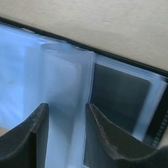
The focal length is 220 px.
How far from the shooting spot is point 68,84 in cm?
14.4

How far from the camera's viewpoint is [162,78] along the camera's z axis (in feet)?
0.454

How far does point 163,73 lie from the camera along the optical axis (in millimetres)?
138

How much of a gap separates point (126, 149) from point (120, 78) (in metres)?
0.075

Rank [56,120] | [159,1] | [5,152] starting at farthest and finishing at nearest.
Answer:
[56,120] > [159,1] > [5,152]

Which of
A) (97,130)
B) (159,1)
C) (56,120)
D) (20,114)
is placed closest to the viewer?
(97,130)

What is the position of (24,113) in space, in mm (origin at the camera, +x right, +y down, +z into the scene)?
(-52, 26, 190)

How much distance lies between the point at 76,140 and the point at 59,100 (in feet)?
0.109

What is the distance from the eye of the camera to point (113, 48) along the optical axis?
0.147 metres

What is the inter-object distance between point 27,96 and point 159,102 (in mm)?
101

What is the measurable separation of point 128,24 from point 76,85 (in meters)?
0.049

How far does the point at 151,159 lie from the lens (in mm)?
41

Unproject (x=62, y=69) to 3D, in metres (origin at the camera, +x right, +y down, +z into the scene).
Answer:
(-0.014, -0.009, 0.142)

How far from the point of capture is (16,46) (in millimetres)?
170

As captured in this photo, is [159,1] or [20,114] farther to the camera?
[20,114]

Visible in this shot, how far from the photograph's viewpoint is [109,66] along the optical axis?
5.72 inches

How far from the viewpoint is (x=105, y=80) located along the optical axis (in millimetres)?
150

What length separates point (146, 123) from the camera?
5.90 inches

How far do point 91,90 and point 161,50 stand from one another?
52 mm

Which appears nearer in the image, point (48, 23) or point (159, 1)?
point (159, 1)

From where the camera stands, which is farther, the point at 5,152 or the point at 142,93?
the point at 142,93

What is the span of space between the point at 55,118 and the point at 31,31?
0.067m

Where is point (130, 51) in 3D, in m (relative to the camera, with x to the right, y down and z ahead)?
(0.029, -0.020, 0.144)
